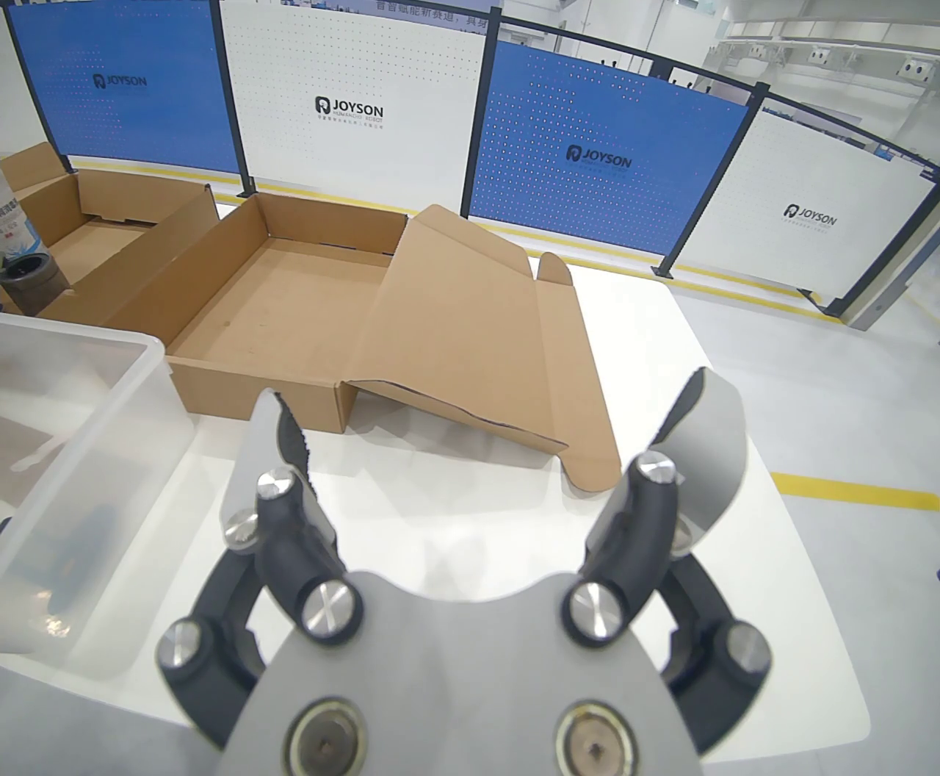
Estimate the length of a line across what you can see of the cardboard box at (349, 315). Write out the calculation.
Actual size ≈ 47.9 cm
Edges: (154, 276), (593, 364)
Apparent size = √((593 - 154)² + (364 - 276)²) = 448 px
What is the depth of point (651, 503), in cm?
7.3
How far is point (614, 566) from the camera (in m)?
0.065
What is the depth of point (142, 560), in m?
0.225
